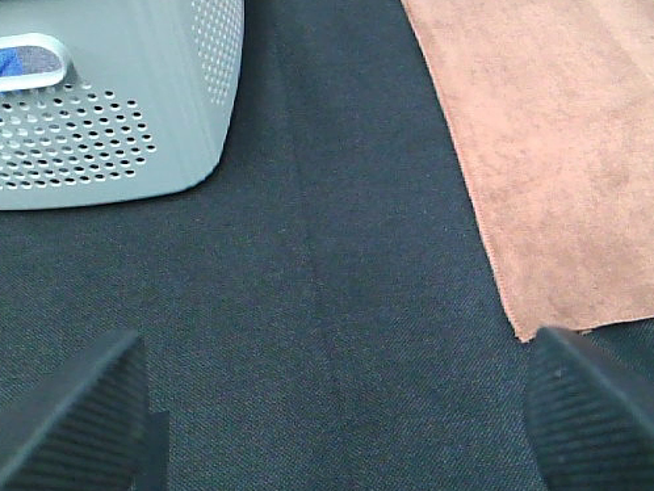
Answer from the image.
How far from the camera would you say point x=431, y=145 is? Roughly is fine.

481 millimeters.

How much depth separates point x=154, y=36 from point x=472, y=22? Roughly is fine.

212 millimeters.

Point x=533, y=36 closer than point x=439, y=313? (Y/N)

N.

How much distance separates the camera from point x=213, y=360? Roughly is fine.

388 millimeters.

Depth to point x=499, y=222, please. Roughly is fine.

438 millimeters.

